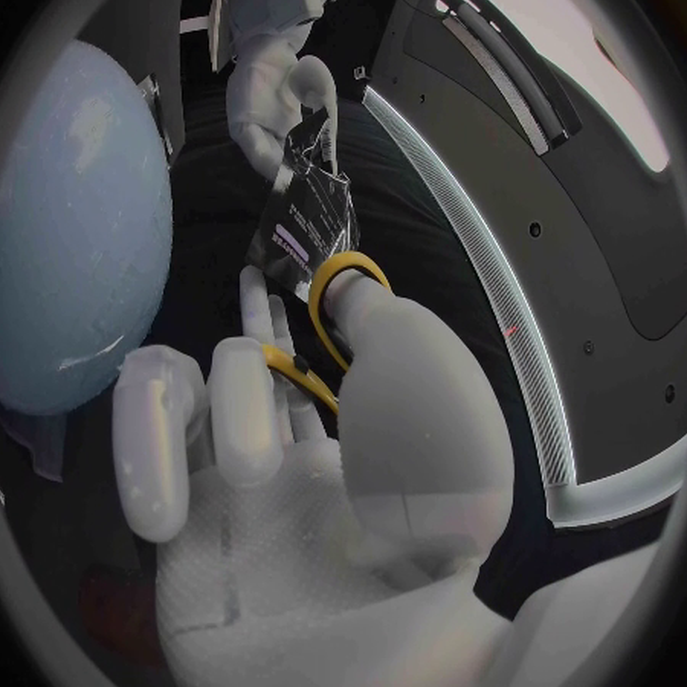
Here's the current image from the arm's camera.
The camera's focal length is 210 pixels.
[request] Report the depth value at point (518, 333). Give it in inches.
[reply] approximately 41 in
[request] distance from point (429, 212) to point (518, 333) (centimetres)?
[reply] approximately 94 cm
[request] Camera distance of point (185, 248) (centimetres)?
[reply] approximately 61 cm
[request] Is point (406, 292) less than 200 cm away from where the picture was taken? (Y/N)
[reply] Y
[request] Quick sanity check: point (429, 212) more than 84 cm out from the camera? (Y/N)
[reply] Y
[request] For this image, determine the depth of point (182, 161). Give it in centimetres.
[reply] approximately 75 cm
